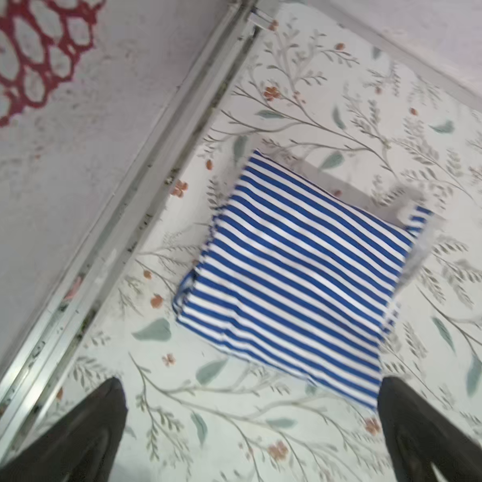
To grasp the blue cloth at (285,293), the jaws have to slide right.
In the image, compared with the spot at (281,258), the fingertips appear lower.
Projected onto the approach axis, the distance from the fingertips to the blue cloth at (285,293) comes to 11.3 cm.
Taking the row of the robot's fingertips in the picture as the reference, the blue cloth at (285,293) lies above it.
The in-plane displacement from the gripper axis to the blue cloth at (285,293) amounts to 2.4 cm right and 4.5 cm down.
